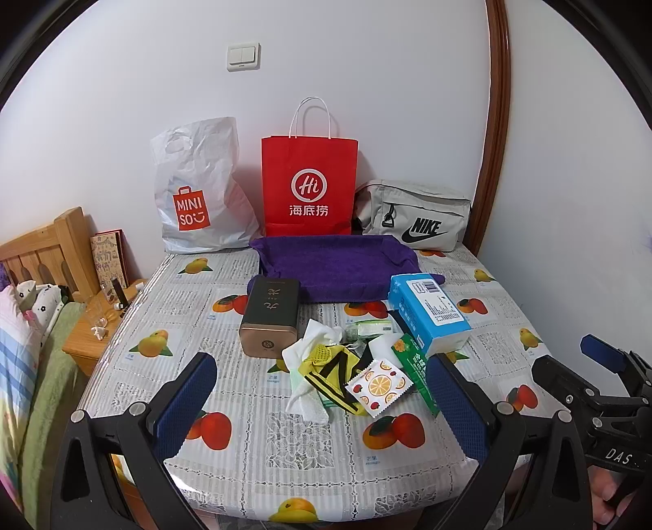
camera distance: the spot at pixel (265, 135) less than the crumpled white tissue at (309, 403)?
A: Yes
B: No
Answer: B
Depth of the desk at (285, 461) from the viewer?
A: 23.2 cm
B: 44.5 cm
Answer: A
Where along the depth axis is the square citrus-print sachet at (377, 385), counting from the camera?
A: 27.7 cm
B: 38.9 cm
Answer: A
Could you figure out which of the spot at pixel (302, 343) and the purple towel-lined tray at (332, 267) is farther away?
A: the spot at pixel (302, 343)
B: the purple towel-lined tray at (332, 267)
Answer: B
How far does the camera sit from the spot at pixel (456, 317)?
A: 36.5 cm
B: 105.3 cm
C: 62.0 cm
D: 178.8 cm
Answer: A
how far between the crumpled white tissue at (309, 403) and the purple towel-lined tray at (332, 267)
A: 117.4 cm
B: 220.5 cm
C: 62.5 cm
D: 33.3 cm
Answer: D
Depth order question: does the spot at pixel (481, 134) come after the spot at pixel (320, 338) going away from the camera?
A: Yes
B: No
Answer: A
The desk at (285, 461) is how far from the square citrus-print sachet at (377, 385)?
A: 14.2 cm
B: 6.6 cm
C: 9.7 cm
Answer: A
